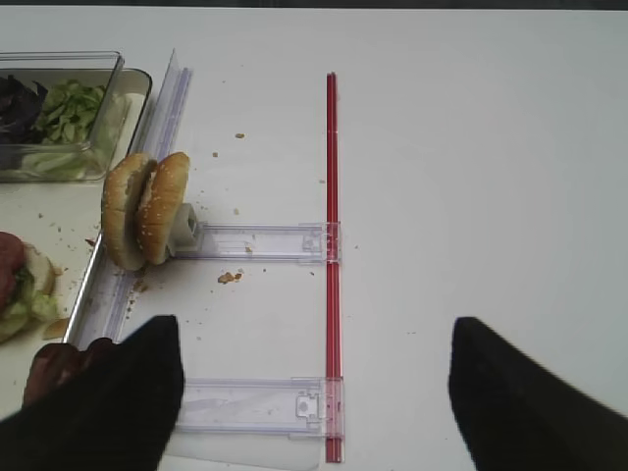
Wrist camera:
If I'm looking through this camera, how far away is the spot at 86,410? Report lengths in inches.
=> Seen from the camera, the spot at 86,410 lies at a depth of 3.0 in.
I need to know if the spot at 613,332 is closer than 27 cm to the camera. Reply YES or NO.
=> NO
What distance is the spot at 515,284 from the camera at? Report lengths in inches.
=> The spot at 515,284 has a depth from the camera of 15.0 in.
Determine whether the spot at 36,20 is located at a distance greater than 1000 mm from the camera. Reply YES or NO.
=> NO
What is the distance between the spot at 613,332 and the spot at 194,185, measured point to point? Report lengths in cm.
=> The spot at 613,332 and the spot at 194,185 are 36.0 cm apart.
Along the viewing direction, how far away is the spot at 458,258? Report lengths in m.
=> The distance between the lens and the spot at 458,258 is 0.395 m.
